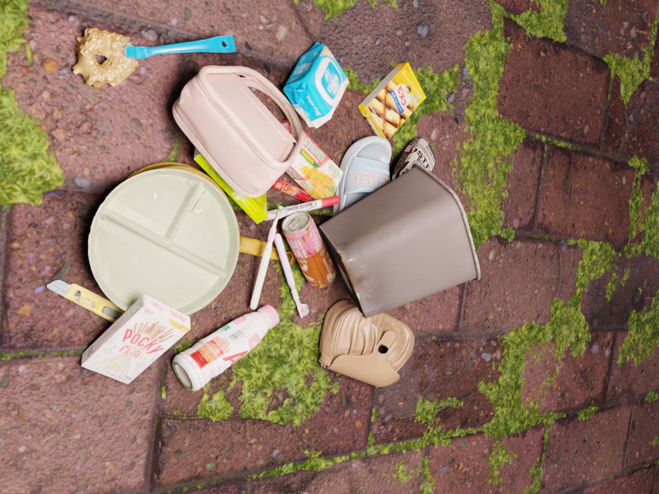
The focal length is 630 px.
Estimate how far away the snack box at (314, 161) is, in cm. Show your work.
Opposite edges: (304, 131), (334, 195)
Physical size across the view: about 12.7 cm
Size in pixels = sqrt((334 - 304)^2 + (195 - 131)^2) = 71 px
Depth = focal length * physical size / size in pixels = 630 * 12.7 / 71 = 112.7 cm
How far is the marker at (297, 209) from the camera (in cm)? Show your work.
Opposite edges: (266, 215), (339, 198)
Physical size across the view: about 13.3 cm
Size in pixels = sqrt((339 - 266)^2 + (215 - 198)^2) = 75 px
Depth = focal length * physical size / size in pixels = 630 * 13.3 / 75 = 111.7 cm
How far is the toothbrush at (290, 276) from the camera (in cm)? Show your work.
Opposite edges: (274, 234), (305, 316)
Physical size across the view: about 15.8 cm
Size in pixels = sqrt((305 - 274)^2 + (316 - 234)^2) = 88 px
Depth = focal length * physical size / size in pixels = 630 * 15.8 / 88 = 113.1 cm
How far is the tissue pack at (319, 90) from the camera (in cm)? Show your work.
Opposite edges: (298, 60), (336, 108)
Physical size across the view: about 10.7 cm
Size in pixels = sqrt((336 - 298)^2 + (108 - 60)^2) = 61 px
Depth = focal length * physical size / size in pixels = 630 * 10.7 / 61 = 110.5 cm
